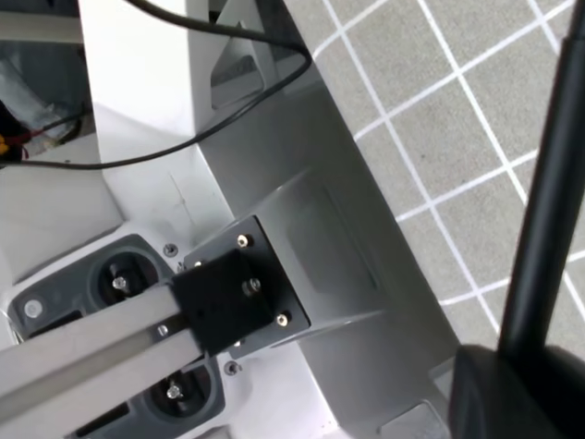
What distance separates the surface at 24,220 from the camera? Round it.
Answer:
That's 54 cm.
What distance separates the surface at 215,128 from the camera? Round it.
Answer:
That's 50 cm.
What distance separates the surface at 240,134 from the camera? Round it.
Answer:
That's 53 cm.
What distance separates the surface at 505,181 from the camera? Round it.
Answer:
That's 27 cm.
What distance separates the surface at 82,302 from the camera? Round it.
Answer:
That's 45 cm.
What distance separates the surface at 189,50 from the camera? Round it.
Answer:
That's 43 cm.
